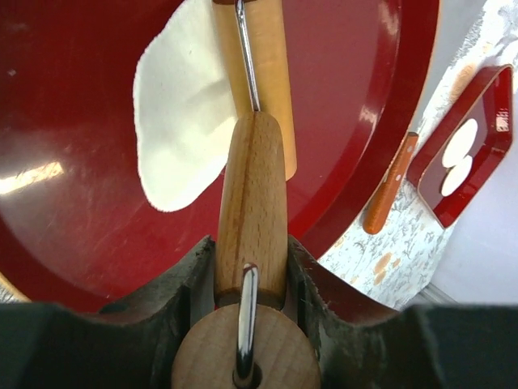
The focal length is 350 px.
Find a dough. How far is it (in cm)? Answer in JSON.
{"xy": [458, 147], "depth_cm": 44.3}
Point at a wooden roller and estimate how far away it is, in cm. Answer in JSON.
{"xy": [253, 215], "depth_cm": 12.5}
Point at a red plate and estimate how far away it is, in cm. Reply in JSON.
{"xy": [72, 235], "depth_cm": 18.4}
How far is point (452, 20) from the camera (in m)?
0.299
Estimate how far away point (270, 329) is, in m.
0.084
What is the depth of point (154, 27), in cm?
15.8
